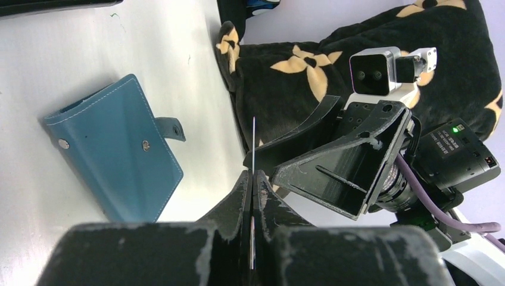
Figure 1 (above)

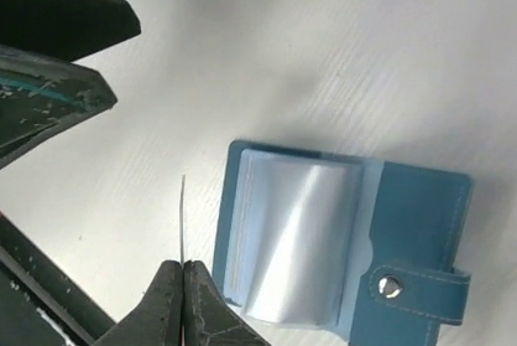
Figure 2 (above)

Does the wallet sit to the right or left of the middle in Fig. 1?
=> left
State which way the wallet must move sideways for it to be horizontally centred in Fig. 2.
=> left
